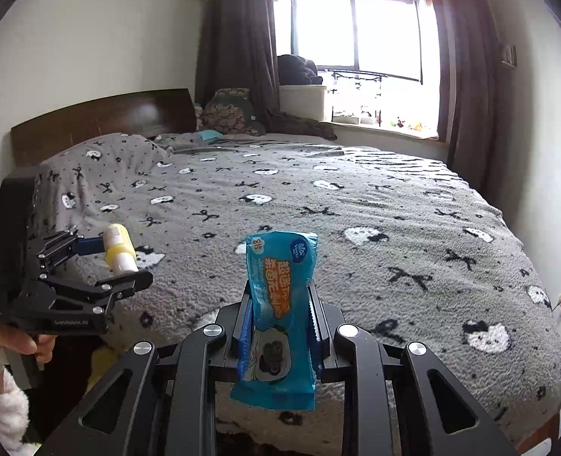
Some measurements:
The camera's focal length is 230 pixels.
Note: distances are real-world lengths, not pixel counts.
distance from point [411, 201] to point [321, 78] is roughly 1729 mm
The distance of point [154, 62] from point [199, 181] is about 1356 mm.
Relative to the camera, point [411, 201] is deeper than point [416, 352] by 544 mm.
